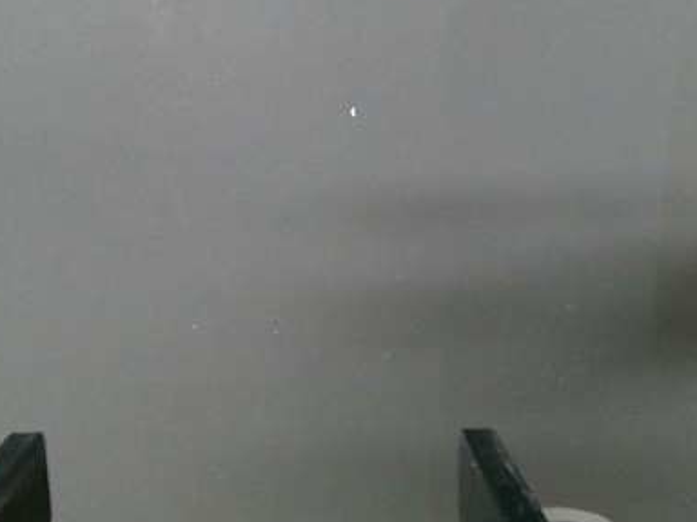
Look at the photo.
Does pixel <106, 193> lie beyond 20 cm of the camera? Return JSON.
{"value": true}
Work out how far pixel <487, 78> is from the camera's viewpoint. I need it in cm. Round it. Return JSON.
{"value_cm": 53}
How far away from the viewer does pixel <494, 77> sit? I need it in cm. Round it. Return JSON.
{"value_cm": 53}
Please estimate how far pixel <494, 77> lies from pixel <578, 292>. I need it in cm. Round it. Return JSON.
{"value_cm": 19}
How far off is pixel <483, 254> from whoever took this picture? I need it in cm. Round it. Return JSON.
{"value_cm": 57}
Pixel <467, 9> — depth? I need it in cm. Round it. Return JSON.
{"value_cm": 52}
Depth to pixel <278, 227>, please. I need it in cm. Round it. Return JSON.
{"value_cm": 56}
